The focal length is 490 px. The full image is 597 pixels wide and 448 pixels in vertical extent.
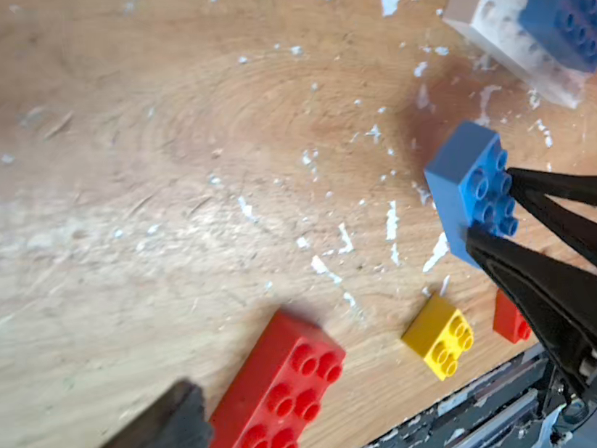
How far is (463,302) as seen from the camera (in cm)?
30.7

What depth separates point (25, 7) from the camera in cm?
13.9

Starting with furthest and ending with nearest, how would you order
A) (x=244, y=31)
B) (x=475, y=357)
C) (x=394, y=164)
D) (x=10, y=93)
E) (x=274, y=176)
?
(x=475, y=357)
(x=394, y=164)
(x=274, y=176)
(x=244, y=31)
(x=10, y=93)

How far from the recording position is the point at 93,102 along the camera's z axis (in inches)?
6.15

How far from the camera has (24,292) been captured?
0.557ft

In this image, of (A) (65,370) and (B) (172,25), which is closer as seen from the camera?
(B) (172,25)

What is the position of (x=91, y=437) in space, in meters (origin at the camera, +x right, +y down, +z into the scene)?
(-0.062, 0.062, 0.201)

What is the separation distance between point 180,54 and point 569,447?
59.2cm

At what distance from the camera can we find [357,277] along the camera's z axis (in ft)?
0.80

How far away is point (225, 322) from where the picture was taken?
21.2cm

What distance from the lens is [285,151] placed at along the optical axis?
0.640ft

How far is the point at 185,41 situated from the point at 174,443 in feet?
0.36

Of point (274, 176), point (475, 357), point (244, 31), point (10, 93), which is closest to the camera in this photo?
point (10, 93)

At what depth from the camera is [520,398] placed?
424mm

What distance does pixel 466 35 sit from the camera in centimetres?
21.5

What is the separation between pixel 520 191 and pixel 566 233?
3.0 centimetres

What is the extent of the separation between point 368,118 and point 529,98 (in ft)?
0.42

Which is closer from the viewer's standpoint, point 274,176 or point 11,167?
point 11,167

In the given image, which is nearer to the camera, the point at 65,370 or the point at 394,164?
the point at 65,370

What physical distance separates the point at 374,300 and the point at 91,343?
0.12 meters

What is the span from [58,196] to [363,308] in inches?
5.60

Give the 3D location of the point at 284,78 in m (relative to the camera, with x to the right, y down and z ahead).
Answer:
(-0.004, -0.050, 0.183)

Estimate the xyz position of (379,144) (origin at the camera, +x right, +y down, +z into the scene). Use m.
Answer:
(0.037, -0.034, 0.219)
